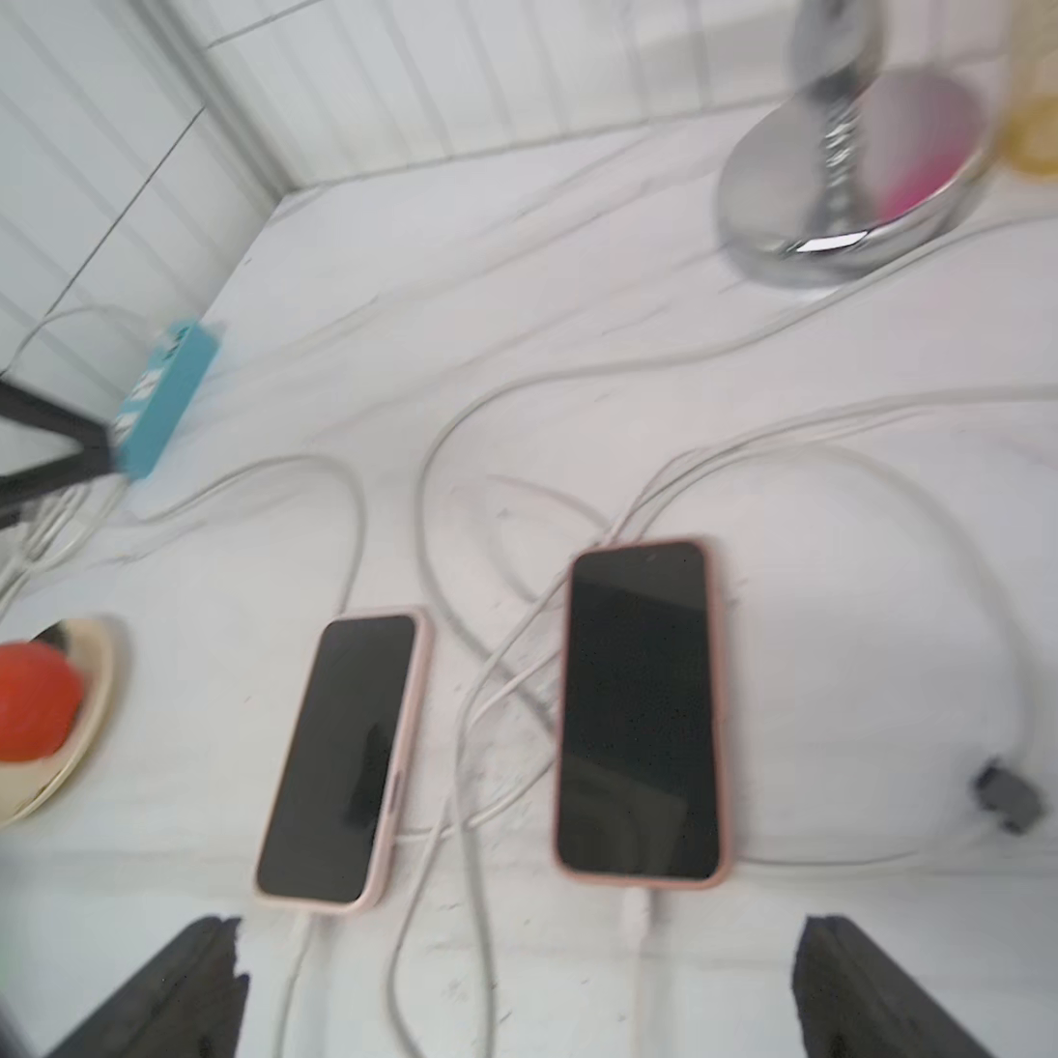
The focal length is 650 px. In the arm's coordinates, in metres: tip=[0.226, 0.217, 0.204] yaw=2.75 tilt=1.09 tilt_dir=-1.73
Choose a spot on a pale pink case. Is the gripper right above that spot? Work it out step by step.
Pale pink case: pixel (415, 614)
Going straight down, the gripper lands at: (739, 1003)
Error right in the image: about -0.154 m
Error up in the image: about 0.183 m
Image right, in the arm's axes = (cos(yaw), sin(yaw)) = (cos(2.75), sin(2.75)) = (-0.924, 0.382)
Image up, in the arm's axes = (-sin(yaw), cos(yaw)) = (-0.382, -0.924)
Move = error right * image right + error up * image up = -0.154 * (-0.924, 0.382) + 0.183 * (-0.382, -0.924) = (0.072, -0.228) m
Goal = tip + move = (0.226, 0.217) + (0.072, -0.228) = (0.298, -0.011) m
Length of the move = sqrt(0.072^2 + (-0.228)^2) = 0.239 m
Lined up (within 0.02 m)? 0.239 >= 0.02, so no
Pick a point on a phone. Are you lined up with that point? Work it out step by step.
Phone: pixel (326, 855)
Going straight down, the gripper lands at: (739, 1003)
Error right in the image: about -0.196 m
Error up in the image: about 0.061 m
Image right, in the arm's axes = (cos(yaw), sin(yaw)) = (cos(2.75), sin(2.75)) = (-0.924, 0.382)
Image up, in the arm's axes = (-sin(yaw), cos(yaw)) = (-0.382, -0.924)
Move = error right * image right + error up * image up = -0.196 * (-0.924, 0.382) + 0.061 * (-0.382, -0.924) = (0.158, -0.131) m
Goal = tip + move = (0.226, 0.217) + (0.158, -0.131) = (0.384, 0.086) m
Length of the move = sqrt(0.158^2 + (-0.131)^2) = 0.205 m
Lined up (within 0.02 m)? 0.205 >= 0.02, so no
